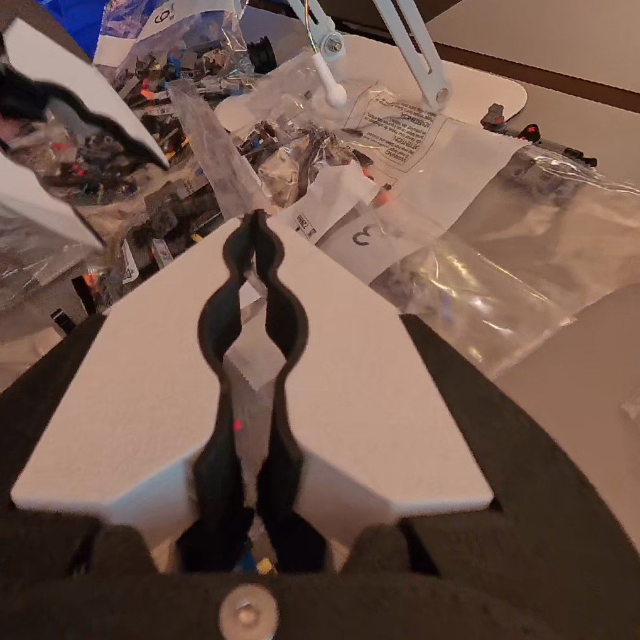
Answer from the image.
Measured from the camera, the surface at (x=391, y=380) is 8.5 cm away.
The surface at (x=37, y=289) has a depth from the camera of 34.6 cm.
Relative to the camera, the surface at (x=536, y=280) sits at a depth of 27.9 cm.
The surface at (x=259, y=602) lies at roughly 5.5 cm from the camera.
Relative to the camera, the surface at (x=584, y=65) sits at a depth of 38.2 cm.
